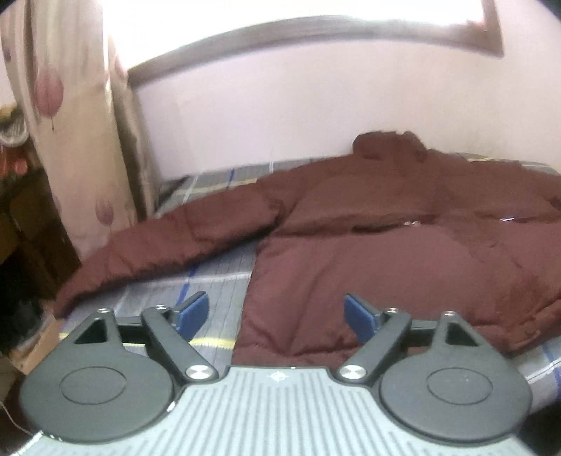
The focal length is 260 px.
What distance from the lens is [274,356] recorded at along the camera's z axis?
7.97 inches

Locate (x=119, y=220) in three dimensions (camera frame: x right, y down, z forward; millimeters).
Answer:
(-423, -43, 596)

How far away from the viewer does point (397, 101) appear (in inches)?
23.92

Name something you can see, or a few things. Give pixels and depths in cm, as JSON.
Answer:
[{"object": "large dark-brown padded jacket", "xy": [403, 266], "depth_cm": 24.5}, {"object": "flowered curtain", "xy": [70, 140], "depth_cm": 46.2}]

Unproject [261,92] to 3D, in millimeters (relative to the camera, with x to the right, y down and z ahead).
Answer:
(-50, -393, 632)

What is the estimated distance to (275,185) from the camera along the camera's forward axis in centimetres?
48.8

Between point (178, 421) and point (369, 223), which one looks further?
point (369, 223)

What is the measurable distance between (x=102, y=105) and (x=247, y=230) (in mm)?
516

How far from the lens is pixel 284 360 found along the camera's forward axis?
199 mm

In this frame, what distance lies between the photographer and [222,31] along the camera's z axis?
0.56 meters

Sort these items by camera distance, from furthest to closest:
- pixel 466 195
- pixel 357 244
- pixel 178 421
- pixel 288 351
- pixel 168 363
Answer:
pixel 466 195
pixel 357 244
pixel 288 351
pixel 168 363
pixel 178 421

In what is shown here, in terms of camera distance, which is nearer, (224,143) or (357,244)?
(357,244)

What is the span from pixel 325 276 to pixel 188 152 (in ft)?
2.14

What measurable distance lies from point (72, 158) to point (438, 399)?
2.459 feet

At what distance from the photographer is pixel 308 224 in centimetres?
34.5

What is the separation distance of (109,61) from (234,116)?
403mm

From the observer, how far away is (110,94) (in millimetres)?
488

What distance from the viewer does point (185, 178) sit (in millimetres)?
753
